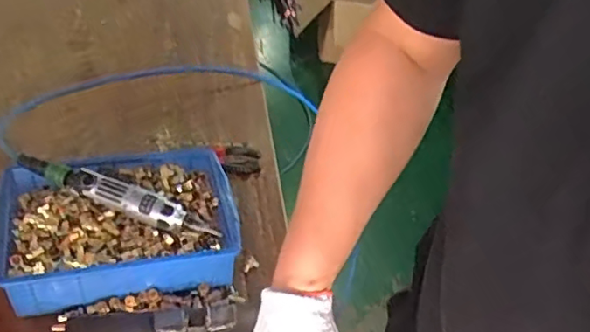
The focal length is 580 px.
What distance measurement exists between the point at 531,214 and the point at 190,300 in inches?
21.34

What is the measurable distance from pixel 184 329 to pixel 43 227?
223mm

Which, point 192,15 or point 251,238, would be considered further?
point 192,15

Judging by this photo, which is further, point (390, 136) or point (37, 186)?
point (37, 186)

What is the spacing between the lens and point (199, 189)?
80.3 centimetres

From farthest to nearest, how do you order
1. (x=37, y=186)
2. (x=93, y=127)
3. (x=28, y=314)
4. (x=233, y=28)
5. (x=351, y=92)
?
1. (x=233, y=28)
2. (x=93, y=127)
3. (x=37, y=186)
4. (x=28, y=314)
5. (x=351, y=92)

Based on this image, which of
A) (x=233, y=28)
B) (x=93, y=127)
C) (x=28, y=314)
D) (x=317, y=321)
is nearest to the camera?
(x=317, y=321)

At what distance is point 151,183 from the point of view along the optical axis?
31.59 inches

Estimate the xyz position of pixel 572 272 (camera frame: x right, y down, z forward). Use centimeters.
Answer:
(12.6, 4.9, 26.3)

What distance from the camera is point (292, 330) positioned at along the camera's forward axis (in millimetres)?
433

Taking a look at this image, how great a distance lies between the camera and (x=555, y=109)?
265 millimetres

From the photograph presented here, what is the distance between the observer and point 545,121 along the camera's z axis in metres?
0.269

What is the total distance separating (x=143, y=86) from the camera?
3.480 feet

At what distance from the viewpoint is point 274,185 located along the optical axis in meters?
0.939

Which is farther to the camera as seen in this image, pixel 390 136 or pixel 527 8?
pixel 390 136

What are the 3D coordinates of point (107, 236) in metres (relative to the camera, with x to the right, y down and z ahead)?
(-0.243, 0.091, 0.729)

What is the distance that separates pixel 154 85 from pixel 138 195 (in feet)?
1.262

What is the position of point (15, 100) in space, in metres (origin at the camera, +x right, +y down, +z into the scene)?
(-0.497, -0.116, 1.018)

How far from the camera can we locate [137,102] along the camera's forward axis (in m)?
1.048

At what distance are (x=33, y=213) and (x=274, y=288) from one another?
43.1 centimetres

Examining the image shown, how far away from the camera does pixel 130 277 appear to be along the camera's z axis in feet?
2.284

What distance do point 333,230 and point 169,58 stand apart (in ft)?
2.703

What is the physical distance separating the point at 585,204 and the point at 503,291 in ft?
0.218
